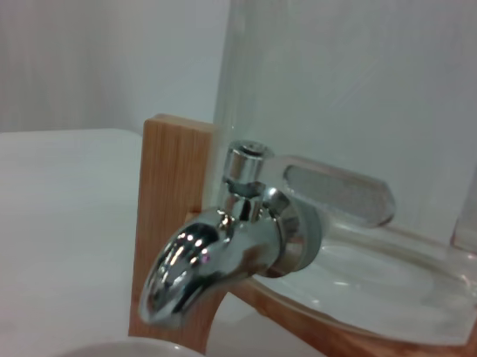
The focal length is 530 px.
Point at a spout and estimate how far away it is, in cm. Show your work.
Pixel: (217, 250)
Endpoints: (140, 302), (271, 217)
Apparent span = sqrt((271 - 140)^2 + (302 - 217)^2) = 156 px
Physical span ≈ 4.9 cm
Distance from the camera = focal length * physical span / apparent span = 530 * 4.9 / 156 = 16.6 cm
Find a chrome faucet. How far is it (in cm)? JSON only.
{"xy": [279, 202], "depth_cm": 17.2}
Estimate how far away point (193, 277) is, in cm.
15.7
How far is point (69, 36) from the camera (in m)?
0.76
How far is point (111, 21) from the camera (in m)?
0.68
